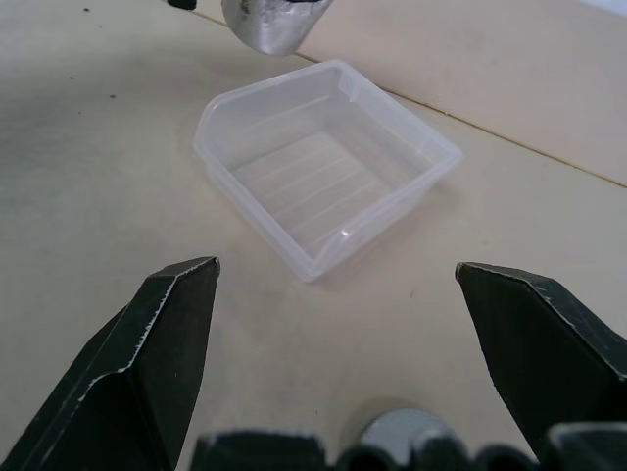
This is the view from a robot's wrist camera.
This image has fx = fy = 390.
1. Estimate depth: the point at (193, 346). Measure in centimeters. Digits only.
8.2
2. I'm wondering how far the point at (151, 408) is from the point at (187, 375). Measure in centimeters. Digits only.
1.5
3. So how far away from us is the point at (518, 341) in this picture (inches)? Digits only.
3.0
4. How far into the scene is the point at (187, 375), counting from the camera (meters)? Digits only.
0.077
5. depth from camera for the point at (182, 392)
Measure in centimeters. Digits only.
7.4
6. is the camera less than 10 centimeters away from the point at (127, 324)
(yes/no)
yes
